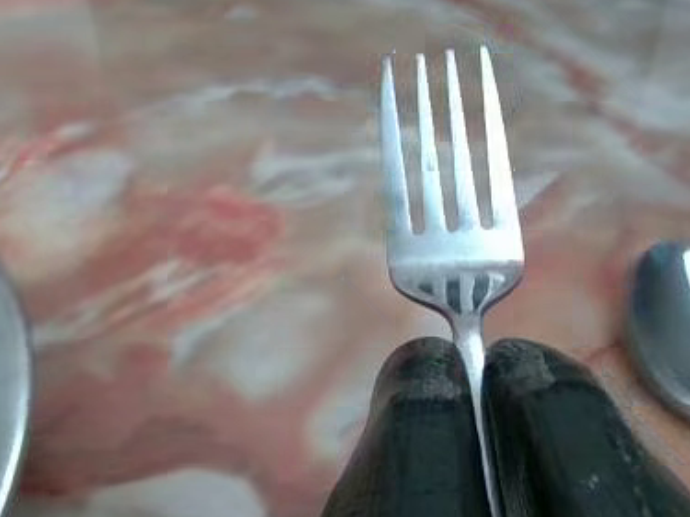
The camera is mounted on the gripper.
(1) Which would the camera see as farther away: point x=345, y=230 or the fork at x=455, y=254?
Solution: Point x=345, y=230.
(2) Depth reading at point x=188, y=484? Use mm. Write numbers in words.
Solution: One hundred fifty-seven millimetres.
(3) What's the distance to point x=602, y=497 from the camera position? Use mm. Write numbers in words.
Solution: Sixty millimetres.
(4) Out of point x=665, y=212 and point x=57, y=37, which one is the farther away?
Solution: Point x=57, y=37.
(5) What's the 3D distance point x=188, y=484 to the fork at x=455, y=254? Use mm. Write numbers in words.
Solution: Eighty millimetres.
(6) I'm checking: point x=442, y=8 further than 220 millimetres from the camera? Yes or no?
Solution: Yes.
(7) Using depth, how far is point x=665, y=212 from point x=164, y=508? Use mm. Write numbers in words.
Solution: One hundred ninety-five millimetres.
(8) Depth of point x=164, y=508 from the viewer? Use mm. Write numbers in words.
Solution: One hundred fifty-two millimetres.
